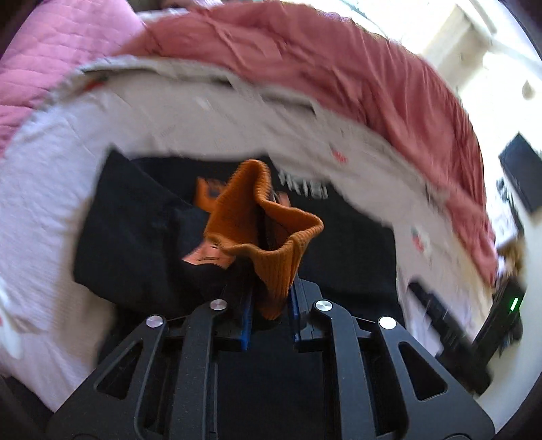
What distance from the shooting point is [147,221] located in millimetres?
177

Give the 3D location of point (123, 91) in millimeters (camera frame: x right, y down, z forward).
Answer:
(-286, -242, 274)

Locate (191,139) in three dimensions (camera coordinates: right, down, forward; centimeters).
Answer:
(-12.4, -12.0, 29.5)

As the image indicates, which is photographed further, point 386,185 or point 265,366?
point 386,185

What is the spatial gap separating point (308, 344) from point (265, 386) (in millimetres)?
138

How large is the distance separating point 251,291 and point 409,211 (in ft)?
1.848

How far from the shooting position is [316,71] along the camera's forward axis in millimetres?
474

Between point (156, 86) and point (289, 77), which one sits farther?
point (289, 77)

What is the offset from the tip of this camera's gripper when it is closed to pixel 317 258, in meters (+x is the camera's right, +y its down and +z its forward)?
(0.058, 0.017, 0.119)

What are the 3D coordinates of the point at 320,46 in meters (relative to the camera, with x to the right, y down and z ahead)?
(0.144, -0.492, 0.441)

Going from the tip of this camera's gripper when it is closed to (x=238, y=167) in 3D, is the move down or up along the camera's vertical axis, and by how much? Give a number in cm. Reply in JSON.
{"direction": "up", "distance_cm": 10.4}

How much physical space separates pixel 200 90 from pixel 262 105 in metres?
0.148

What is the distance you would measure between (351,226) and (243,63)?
1.494 feet

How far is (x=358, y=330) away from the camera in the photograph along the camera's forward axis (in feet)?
0.216

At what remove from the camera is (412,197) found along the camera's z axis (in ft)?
1.823

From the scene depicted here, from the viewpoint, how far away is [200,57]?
0.398 meters

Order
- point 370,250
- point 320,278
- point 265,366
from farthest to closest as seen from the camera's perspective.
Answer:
1. point 370,250
2. point 320,278
3. point 265,366

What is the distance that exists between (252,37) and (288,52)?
0.108m

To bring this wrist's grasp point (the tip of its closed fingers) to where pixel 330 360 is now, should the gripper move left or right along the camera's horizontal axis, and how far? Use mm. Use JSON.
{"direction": "right", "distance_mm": 19}

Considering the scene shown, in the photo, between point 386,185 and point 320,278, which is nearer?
point 320,278

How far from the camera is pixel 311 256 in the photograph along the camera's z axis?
247mm

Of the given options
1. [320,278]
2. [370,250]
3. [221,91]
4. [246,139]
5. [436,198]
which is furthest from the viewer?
[436,198]

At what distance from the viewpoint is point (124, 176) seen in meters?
0.188

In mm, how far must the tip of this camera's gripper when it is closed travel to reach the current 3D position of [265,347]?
97

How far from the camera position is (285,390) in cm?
14.9

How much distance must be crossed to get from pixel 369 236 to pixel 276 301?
11.20 inches

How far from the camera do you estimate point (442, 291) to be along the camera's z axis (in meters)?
0.372
